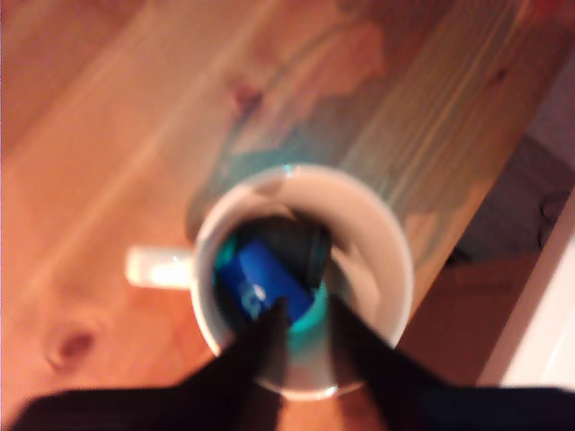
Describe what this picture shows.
A blurry view from above shows a white mug holding a blue item and some dark items on a wooden surface, with the dark gripper fingers at the bottom edge.
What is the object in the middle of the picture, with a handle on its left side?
It is a white mug with some things inside it.
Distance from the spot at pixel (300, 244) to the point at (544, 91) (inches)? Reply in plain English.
About 8.9in.
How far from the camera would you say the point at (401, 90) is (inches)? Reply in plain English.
It's 10.9in away.
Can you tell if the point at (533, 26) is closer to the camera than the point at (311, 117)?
No
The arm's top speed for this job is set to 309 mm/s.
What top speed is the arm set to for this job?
The arm's top speed is set to 309 mm/s.
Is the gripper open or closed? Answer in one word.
Open
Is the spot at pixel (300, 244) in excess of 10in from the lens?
No
